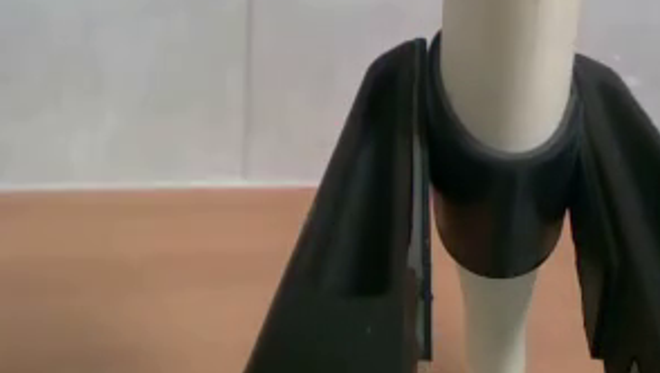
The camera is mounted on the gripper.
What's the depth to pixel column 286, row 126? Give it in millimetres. 812 millimetres
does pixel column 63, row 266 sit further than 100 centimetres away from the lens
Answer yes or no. No
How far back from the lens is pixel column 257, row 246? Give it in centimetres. 73.7 centimetres
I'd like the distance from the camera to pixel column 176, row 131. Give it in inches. 31.5 inches
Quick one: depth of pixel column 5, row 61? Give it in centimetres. 72.4 centimetres
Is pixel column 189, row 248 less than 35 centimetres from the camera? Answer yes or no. No
